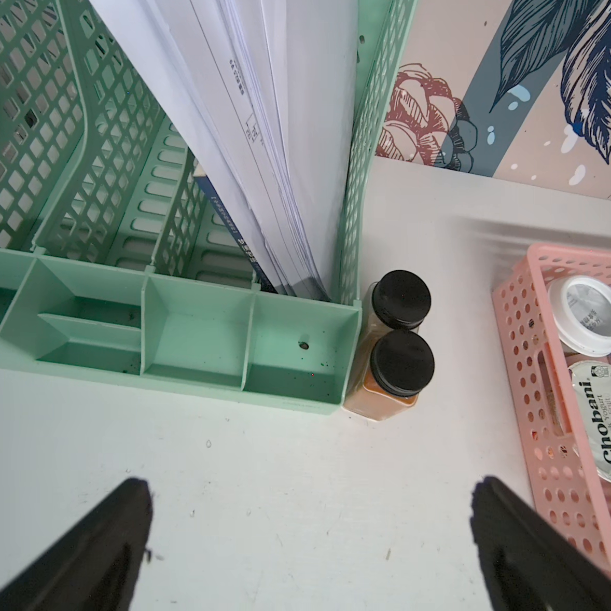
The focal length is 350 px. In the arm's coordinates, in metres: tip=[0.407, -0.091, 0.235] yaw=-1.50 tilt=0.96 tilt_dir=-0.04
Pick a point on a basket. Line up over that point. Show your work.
Basket: pixel (522, 334)
Spot straight below the gripper: (272, 490)
Gap right in the image ≈ 0.231 m
Gap up in the image ≈ 0.123 m
Image right, in the arm's axes = (cos(yaw), sin(yaw)) = (cos(-1.50), sin(-1.50)) = (0.071, -0.997)
Image up, in the arm's axes = (-sin(yaw), cos(yaw)) = (0.997, 0.071)
Move = gap right × image right + gap up × image up = 0.231 × (0.071, -0.997) + 0.123 × (0.997, 0.071) = (0.139, -0.222) m
New position = tip + move = (0.407, -0.091) + (0.139, -0.222) = (0.546, -0.313) m
Length of the move = √(0.139² + (-0.222)²) = 0.262 m
Lined up to begin with (within 0.02 m)? 0.262 ≥ 0.02, so no
